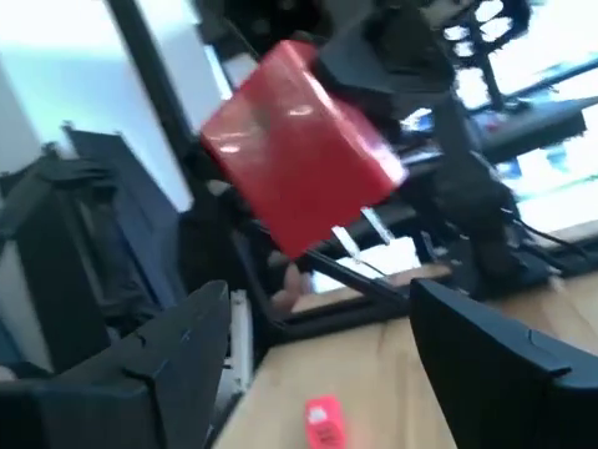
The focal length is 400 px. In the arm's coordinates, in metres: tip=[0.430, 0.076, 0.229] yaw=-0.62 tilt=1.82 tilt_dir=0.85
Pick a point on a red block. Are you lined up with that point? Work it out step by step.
Red block: pixel (309, 162)
Going straight down, the gripper lands: below the picture
Gap right in the picture ≈ 0.009 m
Gap up in the picture ≈ 0.021 m
Picture right, in the arm's axes = (cos(yaw), sin(yaw)) = (cos(-0.62), sin(-0.62)) = (0.814, -0.581)
Picture up, in the arm's axes = (-sin(yaw), cos(yaw)) = (0.581, 0.814)
Move = gap right × picture right + gap up × picture up = 0.009 × (0.814, -0.581) + 0.021 × (0.581, 0.814) = (0.020, 0.012) m
New position = tip + move = (0.430, 0.076) + (0.020, 0.012) = (0.450, 0.088) m
Distance to move = √(0.020² + 0.012²) = 0.023 m
Lined up (within 0.02 m)? 0.023 ≥ 0.02, so no
